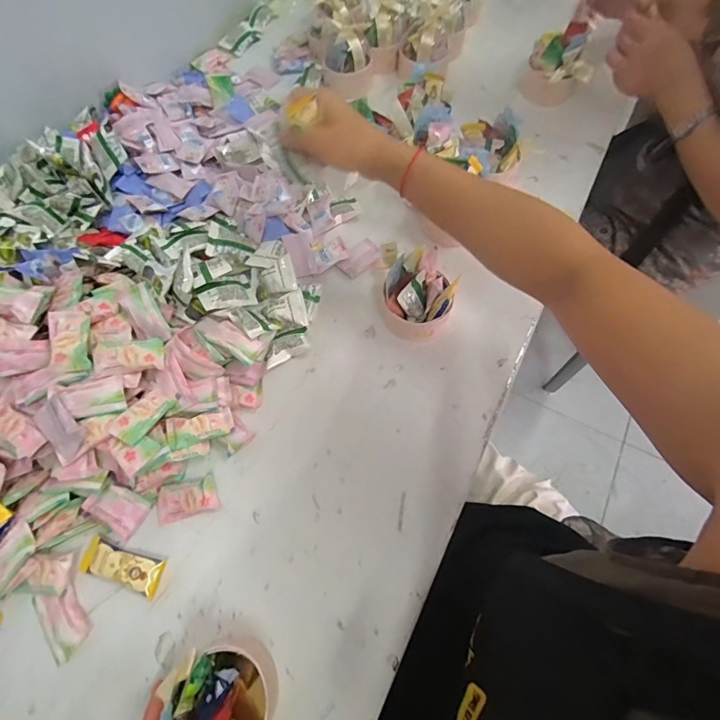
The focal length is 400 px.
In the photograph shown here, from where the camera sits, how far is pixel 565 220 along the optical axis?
13.49 inches

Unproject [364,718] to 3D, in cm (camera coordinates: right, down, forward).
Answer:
(0.4, 30.8, 34.1)

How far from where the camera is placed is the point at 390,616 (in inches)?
14.60

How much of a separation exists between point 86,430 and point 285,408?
0.19 m

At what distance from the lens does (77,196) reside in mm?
510

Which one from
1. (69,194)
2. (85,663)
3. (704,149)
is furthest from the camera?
(704,149)

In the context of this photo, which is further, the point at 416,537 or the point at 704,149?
the point at 704,149

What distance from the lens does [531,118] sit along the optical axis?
25.59 inches

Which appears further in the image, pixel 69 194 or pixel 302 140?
pixel 69 194

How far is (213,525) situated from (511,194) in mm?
428

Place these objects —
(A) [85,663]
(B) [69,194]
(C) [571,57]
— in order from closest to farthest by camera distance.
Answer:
(A) [85,663], (B) [69,194], (C) [571,57]

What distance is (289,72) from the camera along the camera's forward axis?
0.70 metres

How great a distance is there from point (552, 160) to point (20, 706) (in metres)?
0.89

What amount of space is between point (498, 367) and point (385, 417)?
0.489 feet

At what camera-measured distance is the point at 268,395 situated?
45.7 centimetres

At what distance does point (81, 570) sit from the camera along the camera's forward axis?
15.03 inches

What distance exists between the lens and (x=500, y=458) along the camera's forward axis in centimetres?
60.7

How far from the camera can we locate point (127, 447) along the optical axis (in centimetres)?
38.2

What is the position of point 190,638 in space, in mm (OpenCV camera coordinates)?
(-156, 256, 365)

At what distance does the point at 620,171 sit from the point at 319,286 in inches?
23.91

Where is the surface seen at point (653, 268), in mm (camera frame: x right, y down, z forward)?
(533, -166, 718)

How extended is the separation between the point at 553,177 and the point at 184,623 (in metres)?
0.73

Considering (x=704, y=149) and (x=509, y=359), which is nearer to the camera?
(x=509, y=359)
